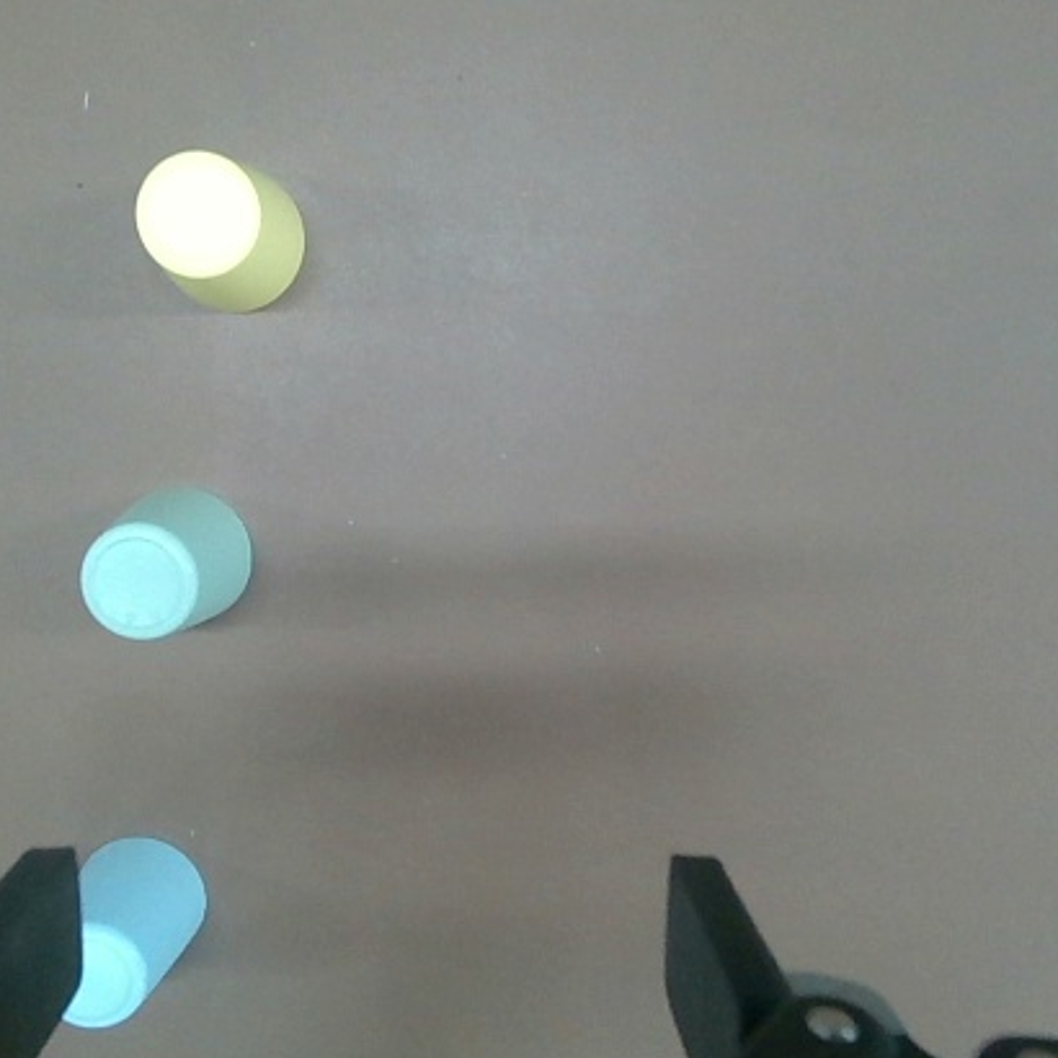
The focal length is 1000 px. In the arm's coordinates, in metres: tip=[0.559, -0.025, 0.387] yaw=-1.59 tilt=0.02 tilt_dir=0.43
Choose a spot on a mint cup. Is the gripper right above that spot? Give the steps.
Mint cup: at (171, 563)
Where the gripper would land: (431, 554)
Offset right in the picture ≈ -0.120 m
Offset up in the picture ≈ 0.009 m
Picture right, in the arm's axes = (cos(yaw), sin(yaw)) = (cos(-1.59), sin(-1.59)) = (-0.019, -1.000)
Picture up, in the arm's axes = (-sin(yaw), cos(yaw)) = (1.000, -0.019)
Move = offset right · picture right + offset up · picture up = -0.120 · (-0.019, -1.000) + 0.009 · (1.000, -0.019) = (0.011, 0.120) m
Goal = tip + move = (0.559, -0.025) + (0.011, 0.120) = (0.570, 0.095) m
Distance to move = √(0.011² + 0.120²) = 0.121 m
Lined up (within 0.02 m)? 0.121 ≥ 0.02, so no
